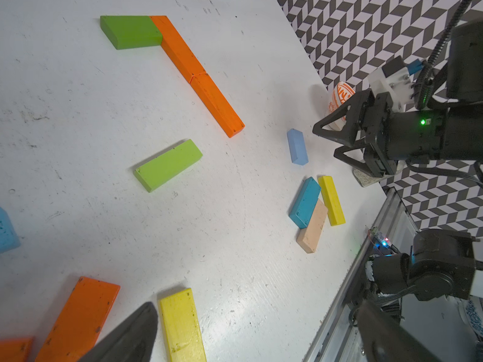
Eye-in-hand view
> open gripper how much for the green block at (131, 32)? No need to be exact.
Probably around 0.04 meters.
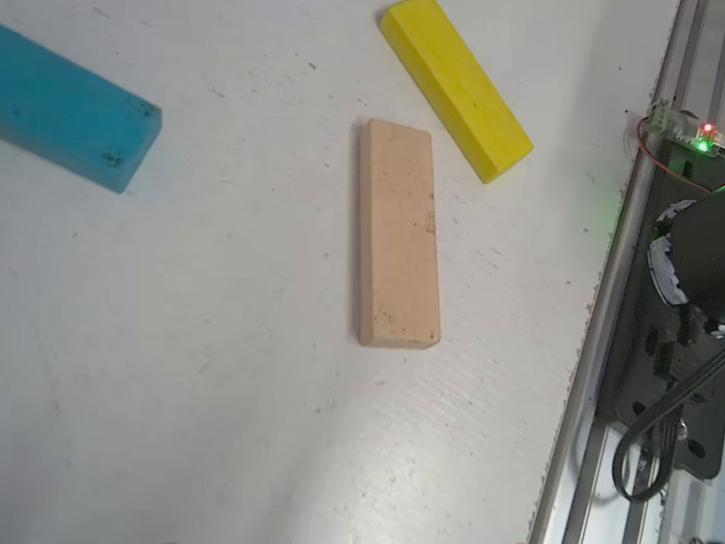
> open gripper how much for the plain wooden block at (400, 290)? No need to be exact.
Probably around 0.03 meters.
